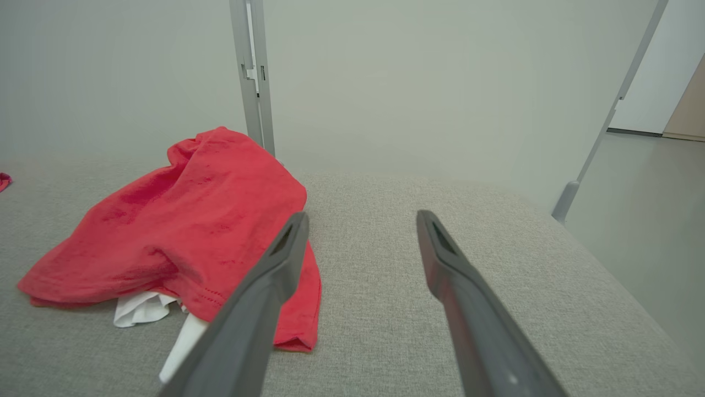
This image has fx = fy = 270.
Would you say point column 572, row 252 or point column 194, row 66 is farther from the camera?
point column 194, row 66
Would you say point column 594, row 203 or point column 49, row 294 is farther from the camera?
point column 594, row 203
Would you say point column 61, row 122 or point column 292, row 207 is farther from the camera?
point column 61, row 122
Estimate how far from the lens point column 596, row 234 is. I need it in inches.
around 52.0 inches
